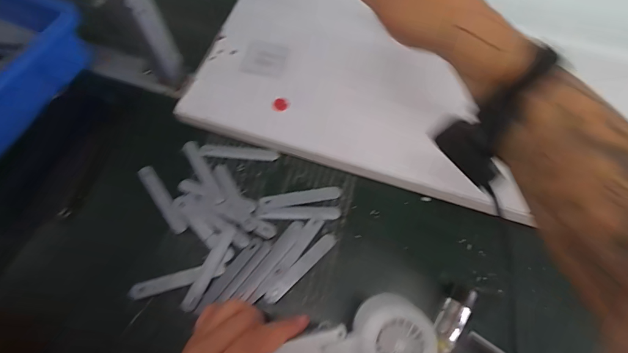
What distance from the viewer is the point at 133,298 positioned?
1.182 ft

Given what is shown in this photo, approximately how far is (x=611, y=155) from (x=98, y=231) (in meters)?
0.496

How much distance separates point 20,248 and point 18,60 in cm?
21.1

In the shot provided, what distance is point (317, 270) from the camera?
376mm

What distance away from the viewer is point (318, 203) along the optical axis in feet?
1.337

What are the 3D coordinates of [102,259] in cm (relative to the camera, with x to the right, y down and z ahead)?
(-26.5, 10.4, 43.6)

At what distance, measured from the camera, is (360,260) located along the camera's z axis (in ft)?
1.259

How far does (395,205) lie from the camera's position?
40.9 centimetres

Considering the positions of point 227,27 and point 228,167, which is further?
point 227,27

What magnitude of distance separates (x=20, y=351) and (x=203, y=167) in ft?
0.981

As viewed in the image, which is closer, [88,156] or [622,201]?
[622,201]

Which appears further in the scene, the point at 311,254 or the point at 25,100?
the point at 25,100

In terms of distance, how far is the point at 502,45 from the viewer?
0.818 ft

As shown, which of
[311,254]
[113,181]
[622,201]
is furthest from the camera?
[113,181]

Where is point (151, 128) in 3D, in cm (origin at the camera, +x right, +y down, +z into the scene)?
(-20.7, -6.1, 44.4)

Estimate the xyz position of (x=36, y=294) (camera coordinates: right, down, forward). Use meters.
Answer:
(-0.326, 0.138, 0.409)

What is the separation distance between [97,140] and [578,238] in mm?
497

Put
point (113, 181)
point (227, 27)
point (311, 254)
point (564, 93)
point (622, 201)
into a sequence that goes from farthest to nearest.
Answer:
point (227, 27)
point (113, 181)
point (311, 254)
point (564, 93)
point (622, 201)

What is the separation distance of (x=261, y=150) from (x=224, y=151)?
46mm

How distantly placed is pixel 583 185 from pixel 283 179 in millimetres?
289

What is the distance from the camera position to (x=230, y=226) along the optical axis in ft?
1.286

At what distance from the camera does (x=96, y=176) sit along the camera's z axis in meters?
0.417

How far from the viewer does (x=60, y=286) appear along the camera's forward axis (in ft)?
1.394
